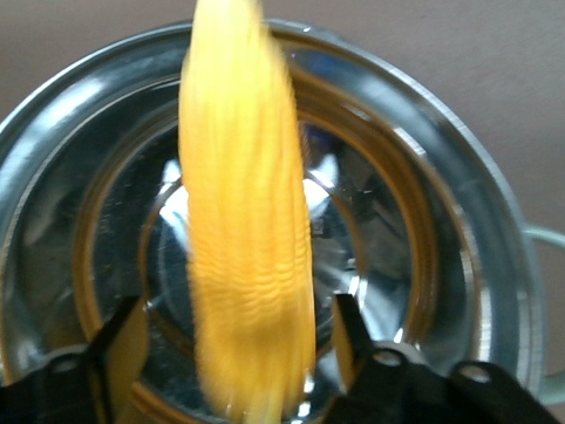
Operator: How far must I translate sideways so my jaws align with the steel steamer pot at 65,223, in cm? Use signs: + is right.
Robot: -8.0
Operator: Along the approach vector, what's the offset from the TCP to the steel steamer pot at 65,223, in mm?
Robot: 41
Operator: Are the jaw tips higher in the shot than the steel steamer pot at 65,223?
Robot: no
